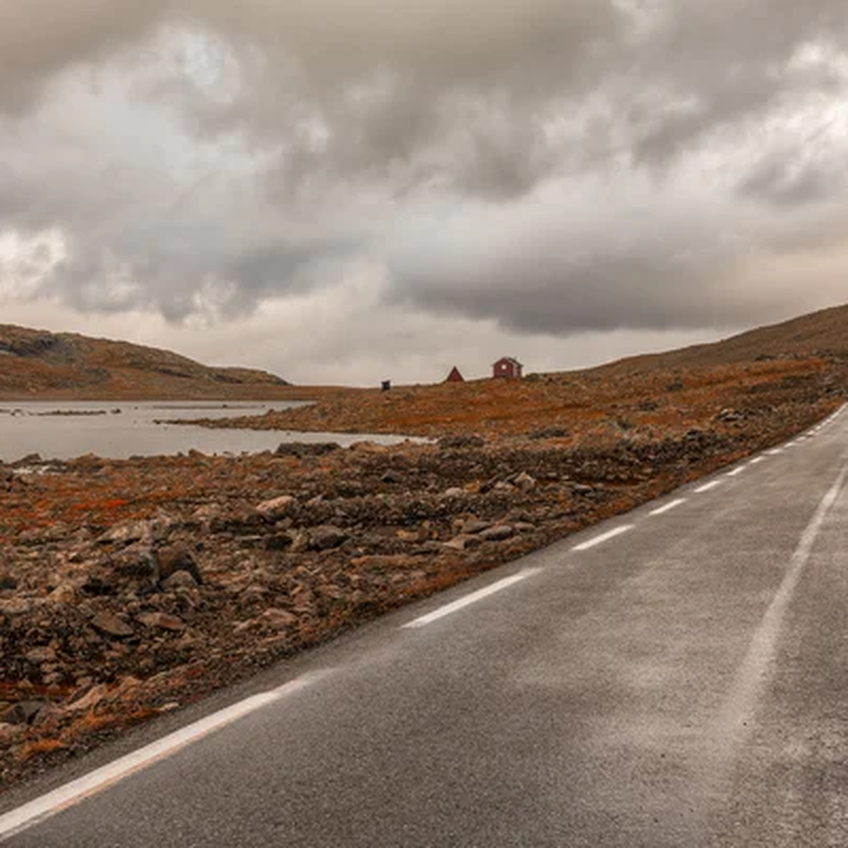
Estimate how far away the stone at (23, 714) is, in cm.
637.1
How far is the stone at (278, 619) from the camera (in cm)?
810.9
